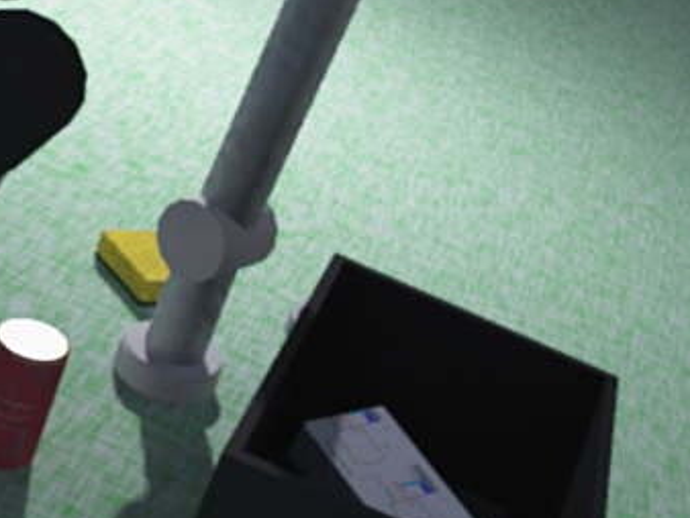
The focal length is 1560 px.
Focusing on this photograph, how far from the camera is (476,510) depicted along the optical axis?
151.3cm

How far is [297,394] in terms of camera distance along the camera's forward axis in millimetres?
1559

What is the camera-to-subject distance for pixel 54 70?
117.5cm

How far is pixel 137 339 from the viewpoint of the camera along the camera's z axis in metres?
1.60

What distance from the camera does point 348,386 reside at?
1545 millimetres

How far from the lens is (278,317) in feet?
5.99
